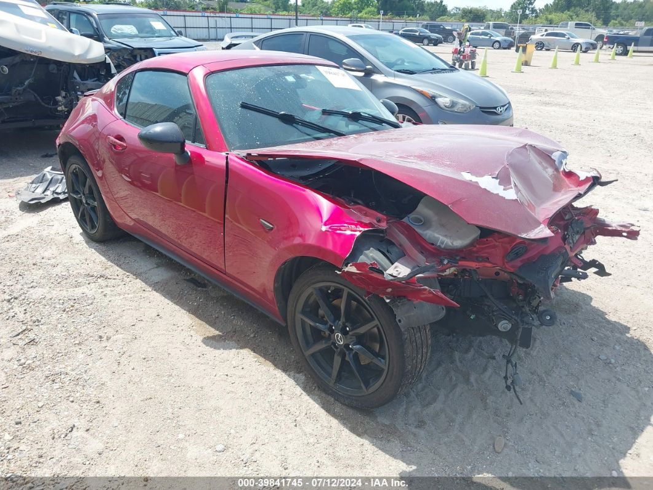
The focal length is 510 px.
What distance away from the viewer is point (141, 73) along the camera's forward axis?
13.1ft

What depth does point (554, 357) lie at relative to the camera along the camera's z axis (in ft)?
10.5

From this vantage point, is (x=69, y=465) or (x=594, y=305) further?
(x=594, y=305)

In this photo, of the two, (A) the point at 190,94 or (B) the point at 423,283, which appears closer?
(B) the point at 423,283

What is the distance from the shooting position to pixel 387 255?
7.75 ft

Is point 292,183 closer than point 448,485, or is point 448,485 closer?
point 448,485

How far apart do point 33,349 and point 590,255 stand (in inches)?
172

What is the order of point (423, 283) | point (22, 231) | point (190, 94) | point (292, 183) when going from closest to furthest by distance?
point (423, 283) < point (292, 183) < point (190, 94) < point (22, 231)

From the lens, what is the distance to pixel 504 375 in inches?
114

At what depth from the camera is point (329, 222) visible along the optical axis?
251cm

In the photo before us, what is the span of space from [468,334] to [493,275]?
0.39 metres

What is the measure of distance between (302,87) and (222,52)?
756 mm

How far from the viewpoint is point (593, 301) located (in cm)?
381

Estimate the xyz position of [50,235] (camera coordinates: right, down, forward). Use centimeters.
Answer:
(-259, -9, 481)

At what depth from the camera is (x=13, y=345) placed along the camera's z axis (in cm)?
324

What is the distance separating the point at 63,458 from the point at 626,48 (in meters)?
38.8

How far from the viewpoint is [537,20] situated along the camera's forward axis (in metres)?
72.0

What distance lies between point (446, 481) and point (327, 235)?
1.25 meters

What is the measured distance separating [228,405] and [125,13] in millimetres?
10819

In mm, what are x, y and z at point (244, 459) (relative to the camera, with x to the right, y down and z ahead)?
(-392, 1021, 2445)

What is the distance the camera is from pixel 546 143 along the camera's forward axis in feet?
11.3

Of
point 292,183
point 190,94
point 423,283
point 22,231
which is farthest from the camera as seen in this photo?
point 22,231

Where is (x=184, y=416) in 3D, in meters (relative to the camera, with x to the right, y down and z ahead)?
(-0.75, 0.90, 2.71)
